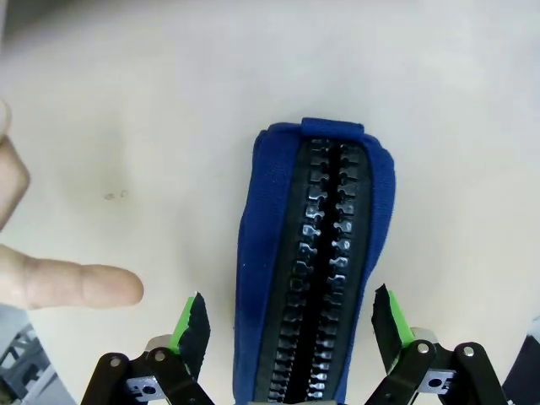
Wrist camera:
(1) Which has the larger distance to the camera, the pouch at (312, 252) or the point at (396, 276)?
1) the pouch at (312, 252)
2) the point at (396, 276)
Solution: 2)
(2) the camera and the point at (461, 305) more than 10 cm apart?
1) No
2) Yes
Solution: 2)
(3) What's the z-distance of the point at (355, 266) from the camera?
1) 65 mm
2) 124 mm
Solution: 2)
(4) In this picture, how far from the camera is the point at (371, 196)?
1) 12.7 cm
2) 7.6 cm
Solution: 1)
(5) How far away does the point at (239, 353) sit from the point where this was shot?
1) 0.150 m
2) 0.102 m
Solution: 1)
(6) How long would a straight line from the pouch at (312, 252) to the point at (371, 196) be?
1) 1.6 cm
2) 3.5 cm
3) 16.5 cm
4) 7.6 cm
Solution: 2)
